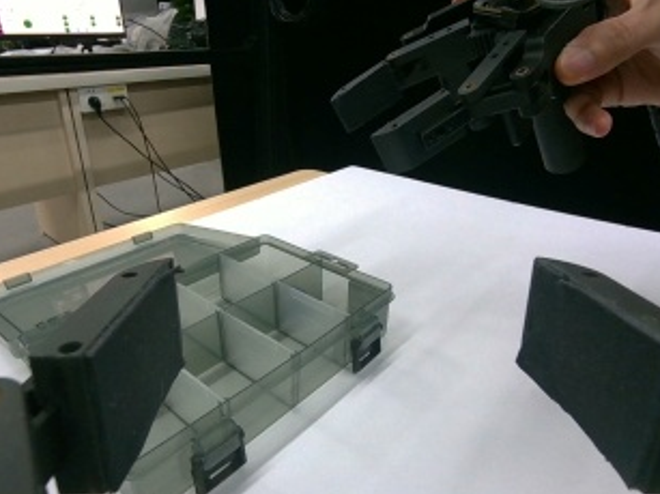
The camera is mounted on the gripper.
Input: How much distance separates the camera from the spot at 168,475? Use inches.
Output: About 8 in.
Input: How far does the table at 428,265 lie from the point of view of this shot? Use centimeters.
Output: About 44 cm.
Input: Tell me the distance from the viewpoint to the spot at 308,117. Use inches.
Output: About 43 in.
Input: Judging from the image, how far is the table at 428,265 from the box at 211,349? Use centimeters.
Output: About 23 cm.
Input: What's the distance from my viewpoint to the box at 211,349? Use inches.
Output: About 12 in.
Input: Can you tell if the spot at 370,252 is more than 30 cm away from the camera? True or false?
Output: True.
